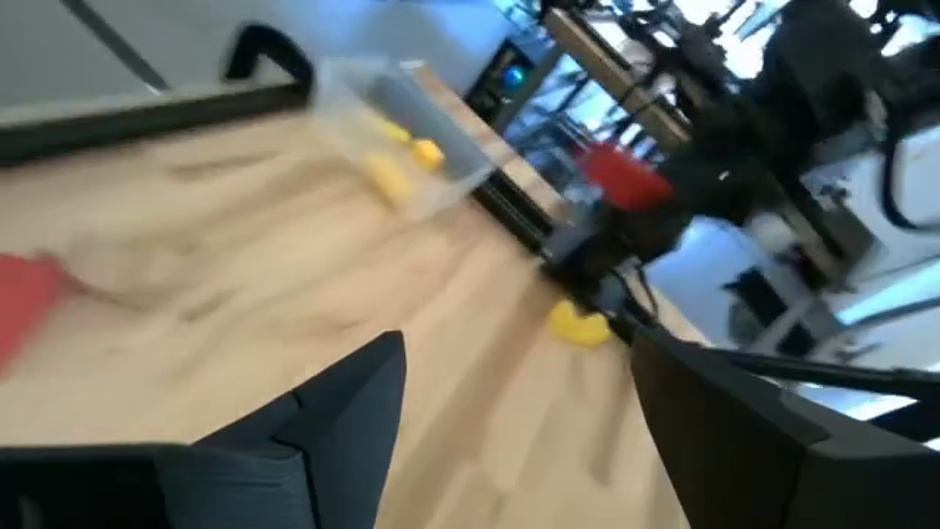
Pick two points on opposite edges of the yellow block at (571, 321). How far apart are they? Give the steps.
Real span ≈ 7.5 cm
Edge pixels: (551, 313), (608, 338)
Span in the image = √((608 − 551)² + (338 − 313)²) = 62 px
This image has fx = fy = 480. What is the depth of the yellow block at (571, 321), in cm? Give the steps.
Distance from the camera = focal length × real span ÷ span in the image = 480 × 7.5 ÷ 62 = 58.1 cm
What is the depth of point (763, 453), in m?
0.064
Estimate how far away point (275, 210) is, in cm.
41.0
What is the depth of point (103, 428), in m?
0.252
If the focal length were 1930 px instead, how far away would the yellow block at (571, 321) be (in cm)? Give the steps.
Distance from the camera = focal length × real span ÷ span in the image = 1930 × 7.5 ÷ 62 = 233.5 cm
